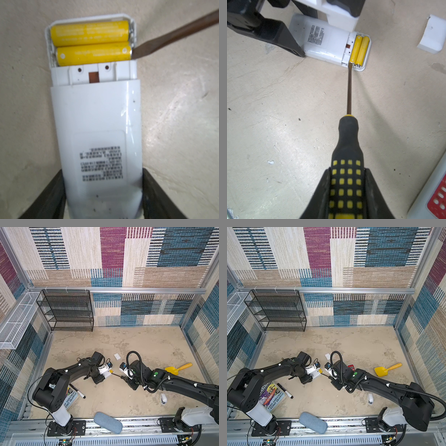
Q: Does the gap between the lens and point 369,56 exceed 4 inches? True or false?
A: True
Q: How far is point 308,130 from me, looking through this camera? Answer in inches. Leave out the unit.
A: 7.5
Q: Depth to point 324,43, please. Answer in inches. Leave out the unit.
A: 7.3
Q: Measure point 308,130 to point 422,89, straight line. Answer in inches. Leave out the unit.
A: 7.4
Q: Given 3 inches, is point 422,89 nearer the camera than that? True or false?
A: False
